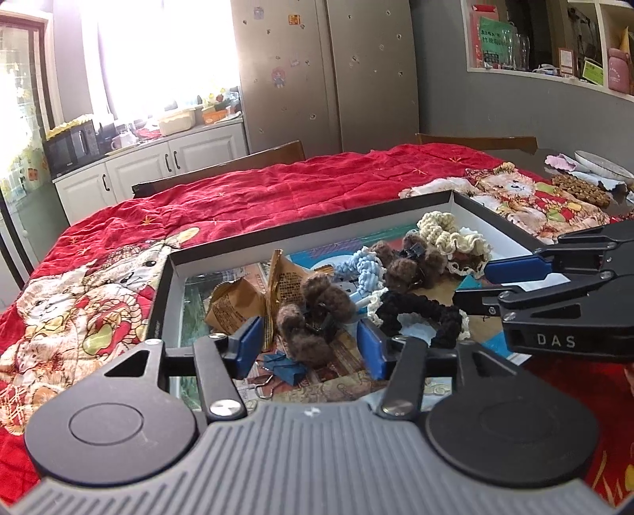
Depth-wise, which is further back, the spot at column 286, row 217 or the spot at column 480, row 282?
1: the spot at column 480, row 282
2: the spot at column 286, row 217
Answer: 2
Depth to the spot at column 509, row 65, please.
1: 83.7cm
2: 281.7cm
3: 153.5cm
4: 45.6cm
Answer: 1
Seen from the camera, which is farther off, the spot at column 157, row 124 or the spot at column 522, row 275?
1: the spot at column 157, row 124
2: the spot at column 522, row 275
Answer: 1
How far does the camera sit from the spot at column 432, row 395?
1: 14.6cm
2: 9.0cm
3: 23.6cm
4: 5.6cm
Answer: 1
Distance, the spot at column 522, row 275 to the spot at column 286, row 217?
1: 15.0cm
2: 53.0cm
3: 8.0cm
4: 28.2cm
Answer: 4
